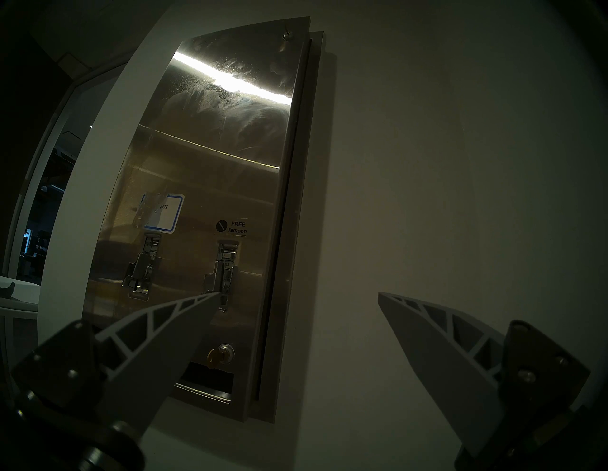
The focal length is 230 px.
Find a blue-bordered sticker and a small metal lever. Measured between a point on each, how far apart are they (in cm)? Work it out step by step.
Blue-bordered sticker: pixel (163, 219), depth ≈ 31.9 cm
Small metal lever: pixel (138, 277), depth ≈ 30.2 cm
Difference across the image ≈ 8.6 cm
Depth difference = 31.9 − 30.2 = 1.7 cm
Total distance = √(difference across the image² + depth difference²) = √(8.6² + 1.7²) = 8.8 cm
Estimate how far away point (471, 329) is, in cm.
6.7
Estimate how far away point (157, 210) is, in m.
0.325
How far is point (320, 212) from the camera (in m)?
0.340
